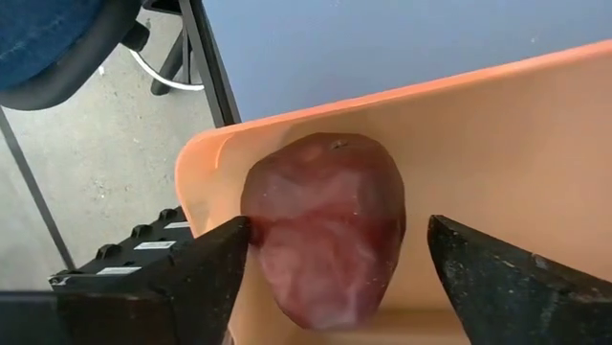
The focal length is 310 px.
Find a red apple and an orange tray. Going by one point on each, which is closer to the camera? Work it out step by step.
Red apple: pixel (325, 239), depth ≈ 9.1 cm
Orange tray: pixel (497, 144), depth ≈ 13.4 cm
Comparison: 9.1 < 13.4
Closer to the camera: red apple
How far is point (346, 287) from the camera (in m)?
0.091
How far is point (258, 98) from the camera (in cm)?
15.6
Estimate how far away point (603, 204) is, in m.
0.130
